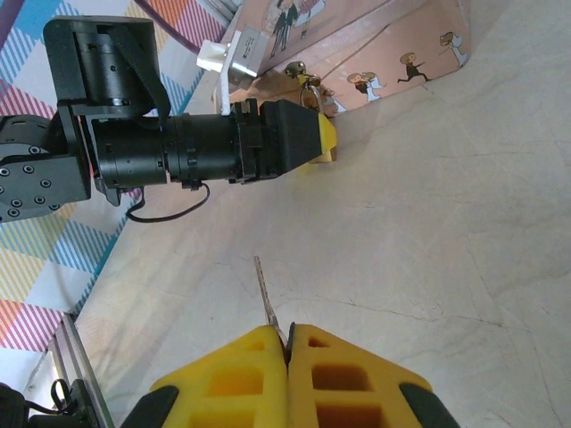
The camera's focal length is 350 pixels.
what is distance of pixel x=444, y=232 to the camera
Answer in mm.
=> Around 237 millimeters.
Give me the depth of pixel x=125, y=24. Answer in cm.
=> Depth: 22.1 centimeters.
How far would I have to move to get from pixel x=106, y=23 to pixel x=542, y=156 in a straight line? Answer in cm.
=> I get 28.3 centimeters.
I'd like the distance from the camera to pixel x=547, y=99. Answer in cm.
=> About 22.6 centimeters.
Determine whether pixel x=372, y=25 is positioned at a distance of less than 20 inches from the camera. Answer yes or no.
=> yes
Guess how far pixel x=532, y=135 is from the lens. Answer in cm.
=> Depth: 22.3 centimeters.
